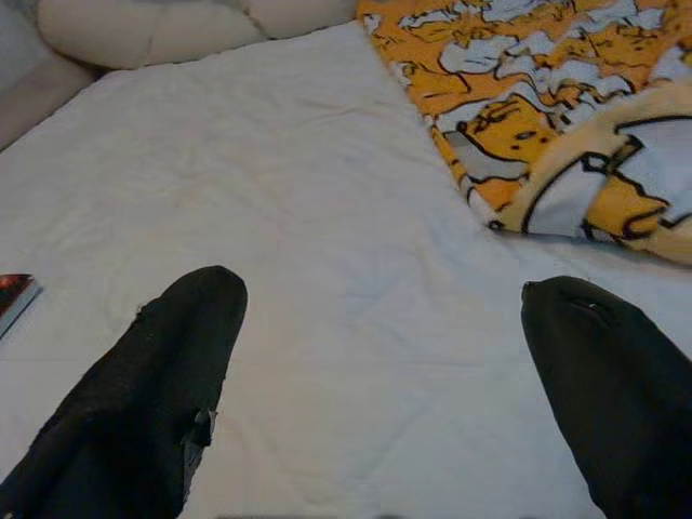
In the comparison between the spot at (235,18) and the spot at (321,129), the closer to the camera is the spot at (321,129).
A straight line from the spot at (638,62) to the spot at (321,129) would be 45.0 cm long.
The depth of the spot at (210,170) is 61.3 cm.
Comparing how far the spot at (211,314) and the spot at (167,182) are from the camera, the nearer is the spot at (211,314).
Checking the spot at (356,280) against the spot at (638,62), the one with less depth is the spot at (356,280).
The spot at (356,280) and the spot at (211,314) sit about 31.9 cm from each other.
